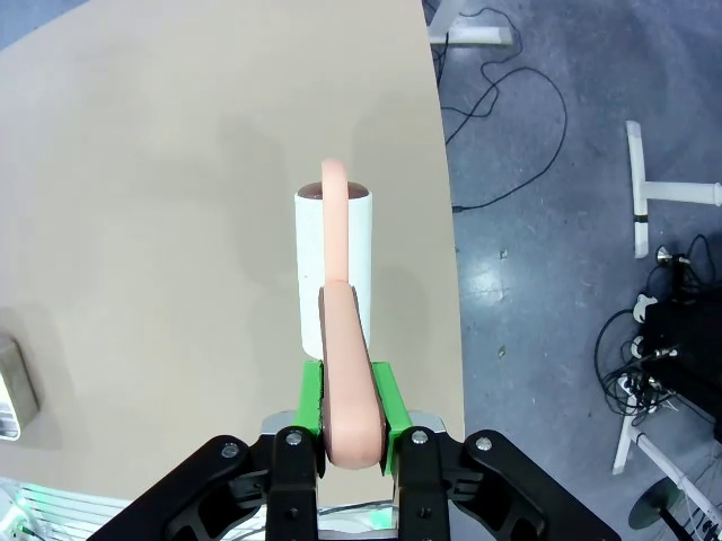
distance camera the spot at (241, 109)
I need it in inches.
13.3 in
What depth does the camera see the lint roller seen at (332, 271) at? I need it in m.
0.183 m
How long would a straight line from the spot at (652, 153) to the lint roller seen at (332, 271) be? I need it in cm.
154.7 cm
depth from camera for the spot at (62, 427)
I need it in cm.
39.6 cm
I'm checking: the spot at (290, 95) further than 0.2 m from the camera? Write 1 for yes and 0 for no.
1
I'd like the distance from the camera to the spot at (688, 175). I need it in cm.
120.5 cm
